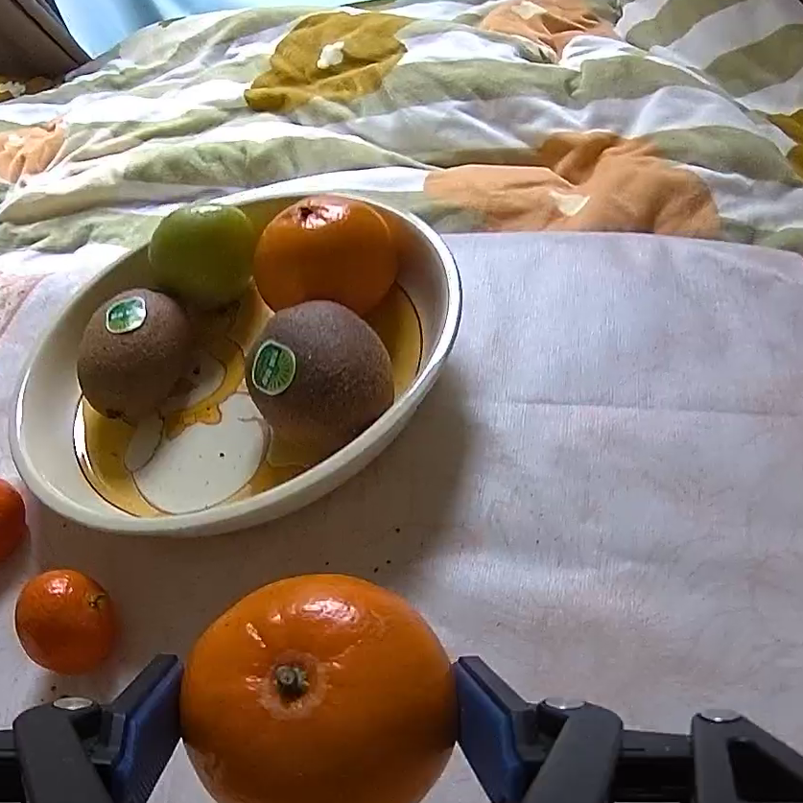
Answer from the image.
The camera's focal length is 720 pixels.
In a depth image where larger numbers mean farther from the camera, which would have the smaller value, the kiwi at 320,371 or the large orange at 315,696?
the large orange

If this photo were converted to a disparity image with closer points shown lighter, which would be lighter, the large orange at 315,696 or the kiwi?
the large orange

